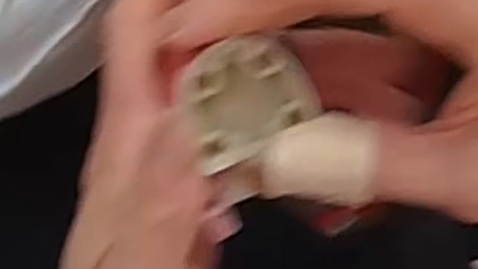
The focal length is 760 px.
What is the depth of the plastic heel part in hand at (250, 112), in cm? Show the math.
Endpoints: (193, 128), (307, 71)
True span ≈ 3.2 cm
Span in the image = √((307 - 193)² + (128 - 71)²) = 127 px
Distance = focal length · true span / span in the image = 760 · 3.2 / 127 = 19.1 cm
